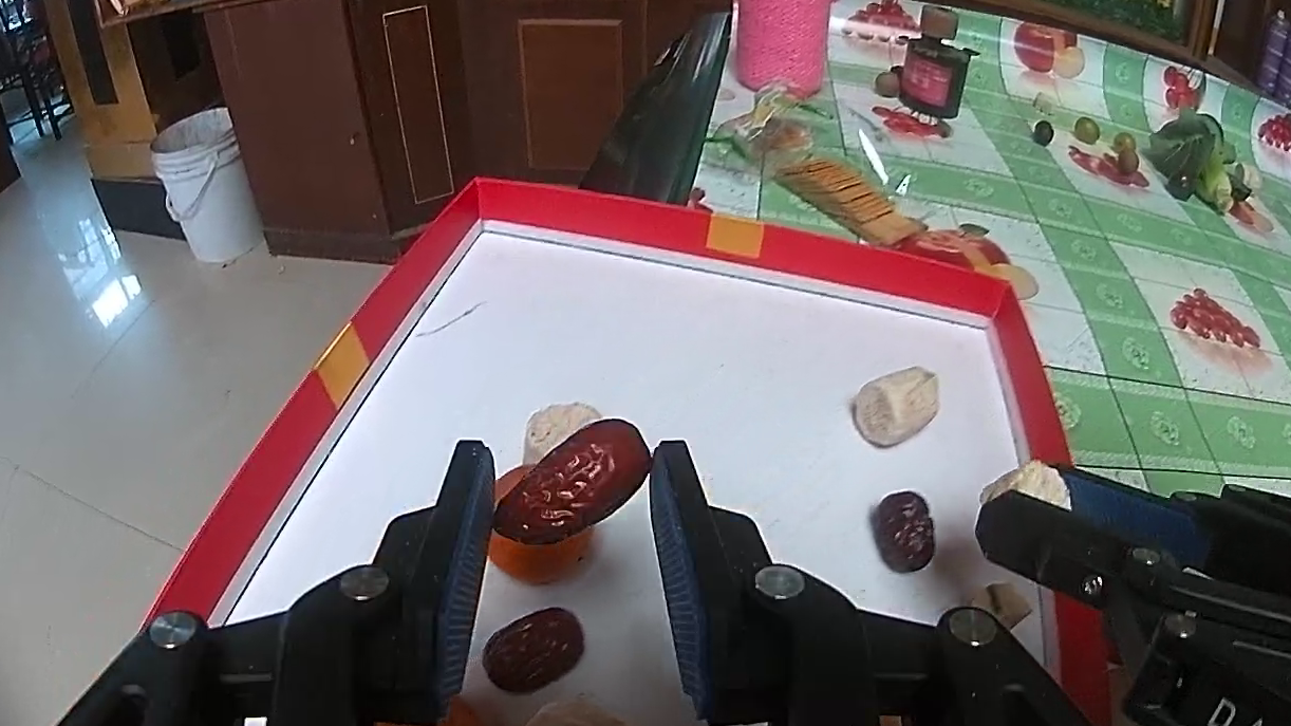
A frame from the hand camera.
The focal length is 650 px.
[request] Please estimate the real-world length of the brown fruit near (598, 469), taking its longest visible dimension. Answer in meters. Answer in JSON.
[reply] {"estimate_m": 0.031}
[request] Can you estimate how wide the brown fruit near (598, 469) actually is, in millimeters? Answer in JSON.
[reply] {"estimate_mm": 15}
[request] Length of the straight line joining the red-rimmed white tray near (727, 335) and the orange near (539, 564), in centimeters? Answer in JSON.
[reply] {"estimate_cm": 13.2}
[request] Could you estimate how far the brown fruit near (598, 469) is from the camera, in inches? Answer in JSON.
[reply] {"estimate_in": 4.4}
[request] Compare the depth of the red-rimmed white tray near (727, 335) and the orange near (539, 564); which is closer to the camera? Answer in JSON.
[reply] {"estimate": "orange"}
